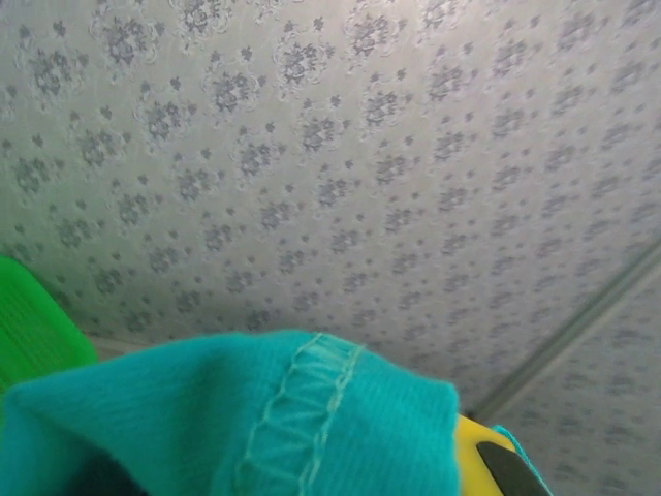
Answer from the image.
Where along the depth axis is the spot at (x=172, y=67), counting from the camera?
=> approx. 445 millimeters
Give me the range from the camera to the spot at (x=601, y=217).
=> approx. 692 millimeters
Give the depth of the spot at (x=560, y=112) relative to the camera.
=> approx. 564 millimeters
